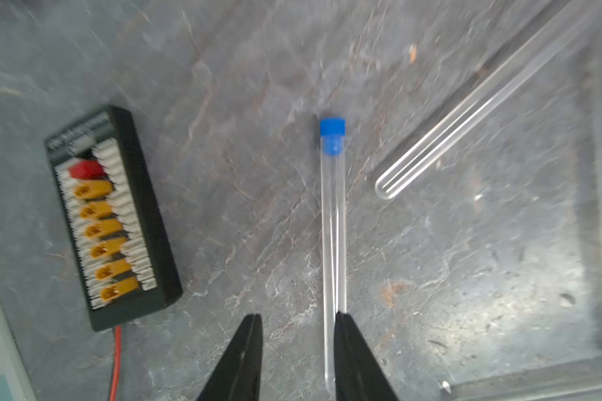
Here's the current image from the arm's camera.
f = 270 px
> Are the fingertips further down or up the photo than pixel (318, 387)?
up
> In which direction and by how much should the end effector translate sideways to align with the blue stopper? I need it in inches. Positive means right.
0.9
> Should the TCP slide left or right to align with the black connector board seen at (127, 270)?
left
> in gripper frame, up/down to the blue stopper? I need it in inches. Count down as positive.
-1.6
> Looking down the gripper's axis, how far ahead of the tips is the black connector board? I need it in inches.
3.2
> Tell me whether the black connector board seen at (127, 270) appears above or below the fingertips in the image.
above
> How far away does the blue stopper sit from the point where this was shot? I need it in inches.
6.6
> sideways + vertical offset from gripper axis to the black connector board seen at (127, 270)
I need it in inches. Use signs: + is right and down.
[-4.7, 2.1]
